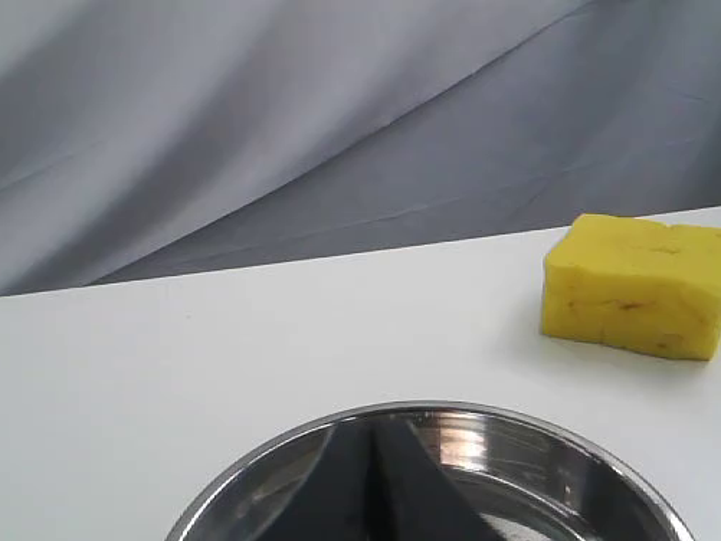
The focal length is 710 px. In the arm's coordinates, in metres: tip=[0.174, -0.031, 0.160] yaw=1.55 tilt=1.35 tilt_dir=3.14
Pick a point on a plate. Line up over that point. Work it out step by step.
Plate: pixel (216, 488)
Going straight down, the gripper lands: below the image
Gap right in the image ≈ -0.088 m
Gap up in the image ≈ 0.169 m
Image right, in the arm's axes = (cos(yaw), sin(yaw)) = (cos(1.55), sin(1.55)) = (0.021, 1.000)
Image up, in the arm's axes = (-sin(yaw), cos(yaw)) = (-1.000, 0.021)
Move = gap right × image right + gap up × image up = -0.088 × (0.021, 1.000) + 0.169 × (-1.000, 0.021) = (-0.171, -0.084) m
Goal = tip + move = (0.174, -0.031) + (-0.171, -0.084) = (0.003, -0.115) m
Distance to move = √((-0.171)² + (-0.084)²) = 0.191 m
Lined up before the move (within 0.02 m)? 0.191 ≥ 0.02, so no
